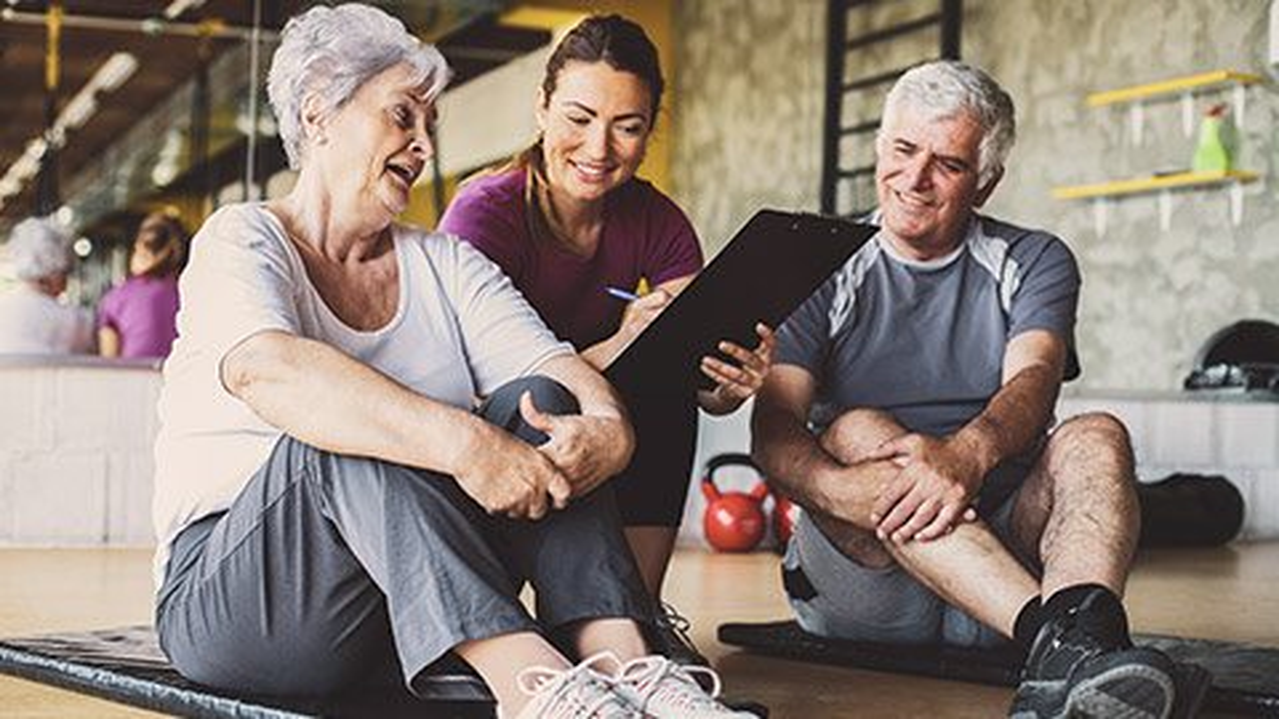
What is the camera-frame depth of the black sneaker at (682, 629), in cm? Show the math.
Opposite edges: (661, 601), (693, 664)
True size across the view ≈ 8.7 cm
Size in the image = √((693 − 661)² + (664 − 601)²) = 71 px
Focal length ≈ 1530 px
Depth = focal length × true size / size in the image = 1530 × 8.7 / 71 = 187.5 cm
